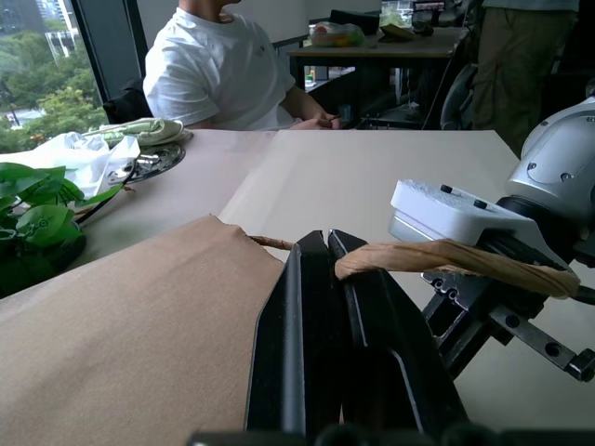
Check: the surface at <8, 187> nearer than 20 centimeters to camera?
No
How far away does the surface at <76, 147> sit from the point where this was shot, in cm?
Its depth is about 59.2 centimeters.
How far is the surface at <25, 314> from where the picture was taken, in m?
The camera is 0.185 meters from the surface at <25, 314>.
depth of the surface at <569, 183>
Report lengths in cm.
Estimated at 17.5 centimeters.
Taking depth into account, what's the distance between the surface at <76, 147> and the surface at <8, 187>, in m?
~0.261 meters
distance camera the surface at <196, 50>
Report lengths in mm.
I'd estimate 863 millimeters.
